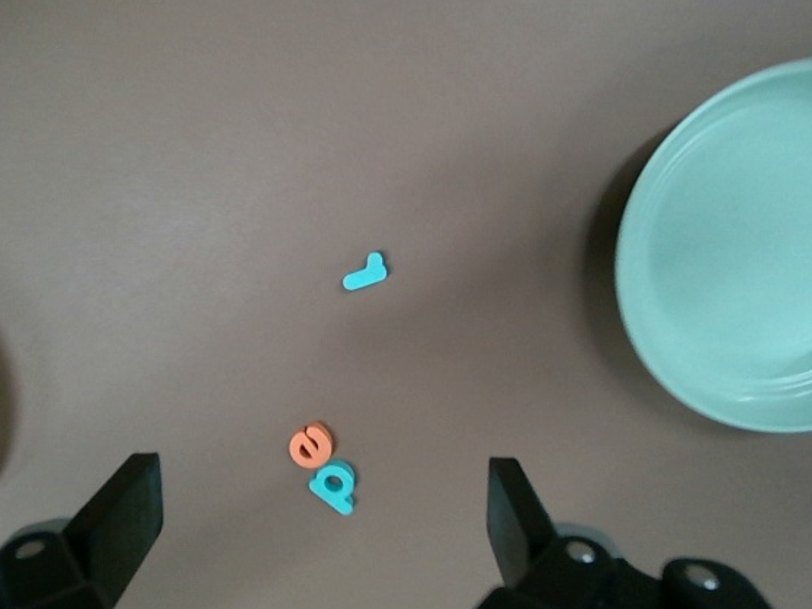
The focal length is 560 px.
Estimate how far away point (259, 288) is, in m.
0.333
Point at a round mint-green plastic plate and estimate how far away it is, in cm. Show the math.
Pixel: (722, 237)
Edge pixels: (721, 92), (721, 420)
Span in pixels = 420 - 92 = 328 px
Real span: about 18.0 cm
Depth = focal length * real span / span in pixels = 560 * 18.0 / 328 = 30.7 cm
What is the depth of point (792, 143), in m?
0.305
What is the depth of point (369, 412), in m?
0.342
